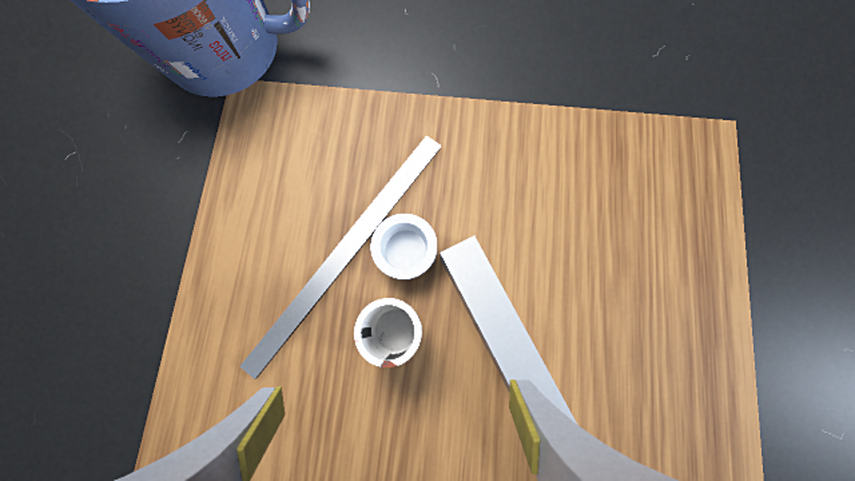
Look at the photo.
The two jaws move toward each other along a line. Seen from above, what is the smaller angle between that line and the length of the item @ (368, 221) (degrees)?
52
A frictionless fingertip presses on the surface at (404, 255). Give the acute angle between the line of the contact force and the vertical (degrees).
0
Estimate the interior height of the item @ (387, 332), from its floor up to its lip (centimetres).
3.6
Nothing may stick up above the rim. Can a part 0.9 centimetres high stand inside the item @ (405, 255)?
yep
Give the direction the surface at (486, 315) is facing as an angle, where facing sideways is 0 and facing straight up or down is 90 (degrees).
90
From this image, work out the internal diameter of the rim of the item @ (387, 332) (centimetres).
2.5
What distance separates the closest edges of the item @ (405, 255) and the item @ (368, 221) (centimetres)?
0.6
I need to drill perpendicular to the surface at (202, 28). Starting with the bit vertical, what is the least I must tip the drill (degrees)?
87
